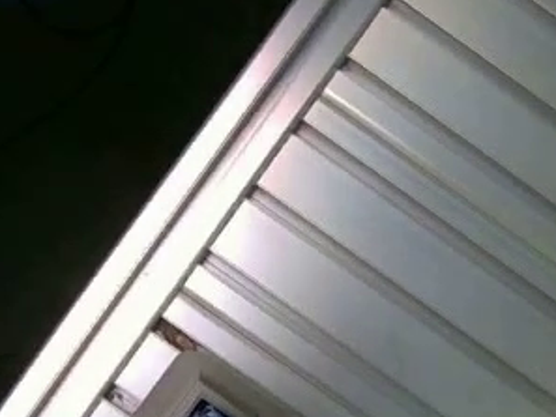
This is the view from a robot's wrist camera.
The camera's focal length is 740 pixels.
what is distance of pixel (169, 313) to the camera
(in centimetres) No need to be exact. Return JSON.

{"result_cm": 35}

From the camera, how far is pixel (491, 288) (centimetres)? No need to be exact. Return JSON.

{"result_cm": 37}

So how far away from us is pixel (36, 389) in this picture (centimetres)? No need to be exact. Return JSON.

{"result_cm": 34}

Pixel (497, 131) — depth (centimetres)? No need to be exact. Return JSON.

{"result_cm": 39}

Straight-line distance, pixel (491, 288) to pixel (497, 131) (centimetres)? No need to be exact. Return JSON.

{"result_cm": 8}

